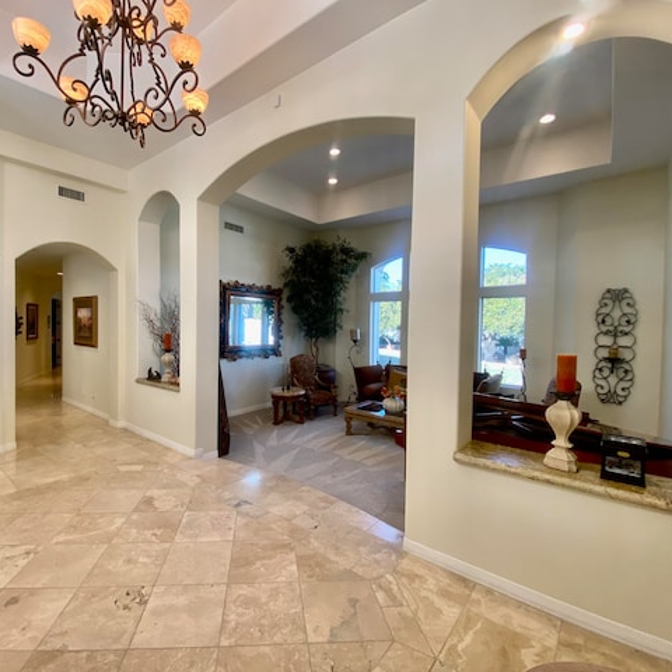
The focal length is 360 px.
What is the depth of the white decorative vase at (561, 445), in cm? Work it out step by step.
Opposite edges: (564, 399), (559, 471)
Real size ≈ 39.3 cm
Apparent size = √((564 − 559)² + (471 − 399)²) = 72 px
Depth = focal length × real size ÷ apparent size = 360 × 39.3 ÷ 72 = 196.5 cm
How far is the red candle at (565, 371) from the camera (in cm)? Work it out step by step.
Opposite edges: (566, 354), (566, 394)
Real size ≈ 22.1 cm
Apparent size = 394 − 354 = 40 px
Depth = focal length × real size ÷ apparent size = 360 × 22.1 ÷ 40 = 198.9 cm
